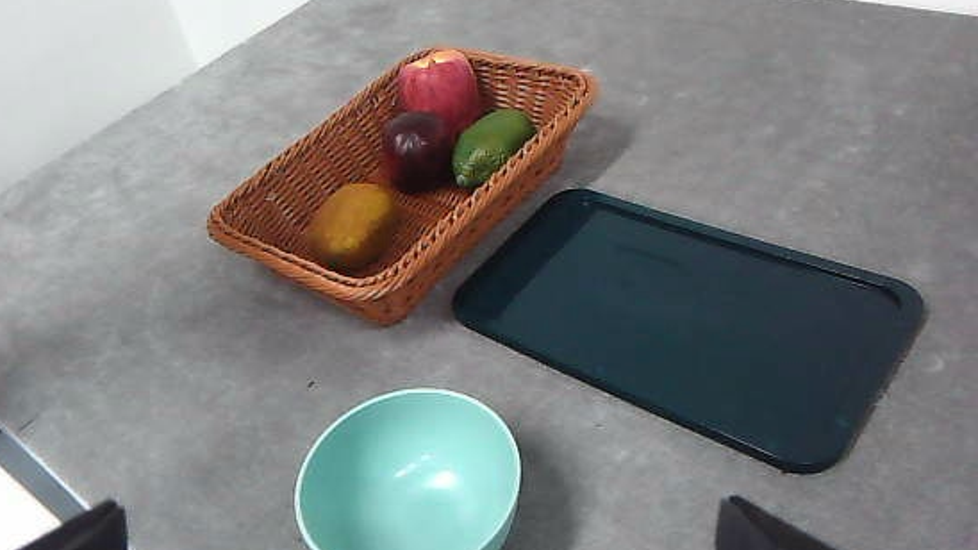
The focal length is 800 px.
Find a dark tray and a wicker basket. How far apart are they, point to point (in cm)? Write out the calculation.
Dark tray: at (687, 325), depth ≈ 52.0 cm
Wicker basket: at (272, 208), depth ≈ 64.5 cm
Gap in the image plane ≈ 30.7 cm
Depth gap = 64.5 - 52.0 = 12.5 cm
Total distance = √(gap in the image plane² + depth gap²) = √(30.7² + 12.5²) = 33.1 cm
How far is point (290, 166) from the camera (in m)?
0.650
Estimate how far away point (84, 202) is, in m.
0.780
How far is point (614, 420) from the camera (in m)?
0.485
